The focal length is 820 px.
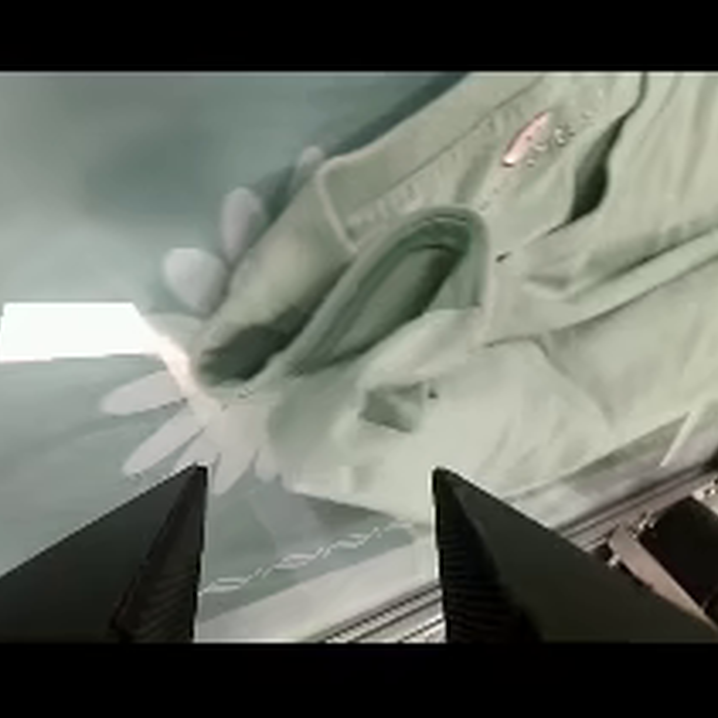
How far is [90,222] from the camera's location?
0.183 metres

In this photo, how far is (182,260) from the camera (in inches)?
8.15

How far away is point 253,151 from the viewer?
203 millimetres

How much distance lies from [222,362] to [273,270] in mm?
31

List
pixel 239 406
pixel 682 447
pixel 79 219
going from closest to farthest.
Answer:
pixel 79 219
pixel 239 406
pixel 682 447

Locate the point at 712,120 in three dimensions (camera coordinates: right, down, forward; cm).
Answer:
(14.8, -10.0, 34.9)

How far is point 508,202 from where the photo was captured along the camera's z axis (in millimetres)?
284

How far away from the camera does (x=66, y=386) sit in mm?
205

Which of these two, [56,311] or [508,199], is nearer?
[56,311]

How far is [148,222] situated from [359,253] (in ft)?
0.242

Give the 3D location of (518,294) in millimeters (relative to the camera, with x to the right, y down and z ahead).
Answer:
(63, -25, 324)

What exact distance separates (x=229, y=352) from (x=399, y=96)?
0.086 meters

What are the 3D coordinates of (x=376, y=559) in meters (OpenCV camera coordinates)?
(0.008, 0.098, 0.396)

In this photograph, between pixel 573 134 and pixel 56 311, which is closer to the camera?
pixel 56 311

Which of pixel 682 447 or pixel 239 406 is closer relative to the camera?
pixel 239 406

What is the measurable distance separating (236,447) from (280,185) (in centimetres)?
9.4

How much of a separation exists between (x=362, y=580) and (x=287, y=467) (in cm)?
13.6

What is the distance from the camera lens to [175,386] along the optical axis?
0.233 m

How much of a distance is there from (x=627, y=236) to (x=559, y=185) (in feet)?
0.255

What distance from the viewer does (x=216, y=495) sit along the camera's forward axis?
0.909 ft

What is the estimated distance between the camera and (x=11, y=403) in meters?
0.197

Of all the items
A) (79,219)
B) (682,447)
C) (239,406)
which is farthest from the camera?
(682,447)

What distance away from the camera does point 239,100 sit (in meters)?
0.191
